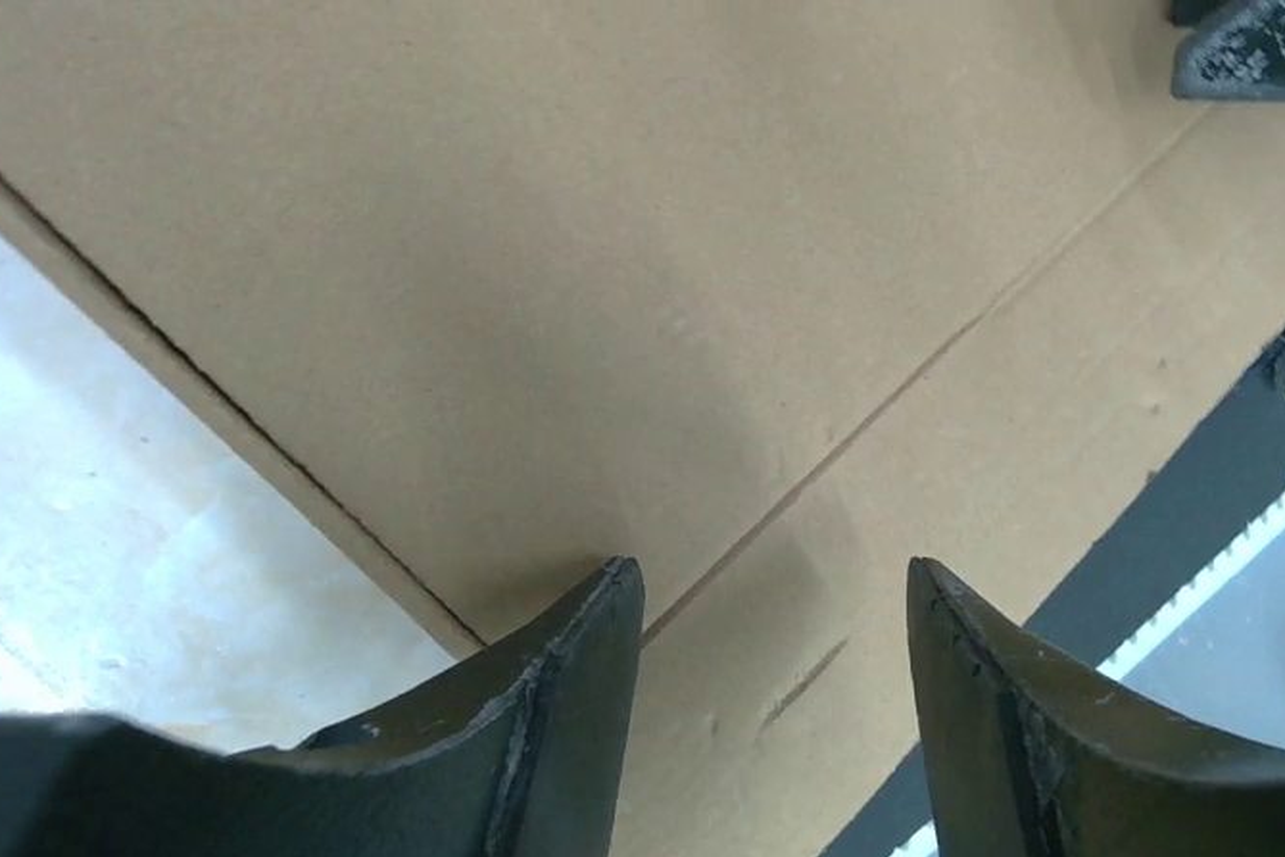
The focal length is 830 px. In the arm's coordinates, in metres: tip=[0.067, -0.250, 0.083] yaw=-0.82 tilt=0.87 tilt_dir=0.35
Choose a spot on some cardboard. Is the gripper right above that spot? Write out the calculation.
Cardboard: at (763, 296)
Going straight down, the gripper lands at: (737, 554)
Error right in the image ~ 0.005 m
Error up in the image ~ 0.050 m
Image right, in the arm's axes = (cos(yaw), sin(yaw)) = (cos(-0.82), sin(-0.82)) = (0.682, -0.731)
Image up, in the arm's axes = (-sin(yaw), cos(yaw)) = (0.731, 0.682)
Move = error right * image right + error up * image up = 0.005 * (0.682, -0.731) + 0.050 * (0.731, 0.682) = (0.040, 0.030) m
New position = tip + move = (0.067, -0.250) + (0.040, 0.030) = (0.107, -0.220) m
Length of the move = sqrt(0.040**2 + 0.030**2) = 0.050 m
Lined up (within 0.02 m)? 0.050 >= 0.02, so no
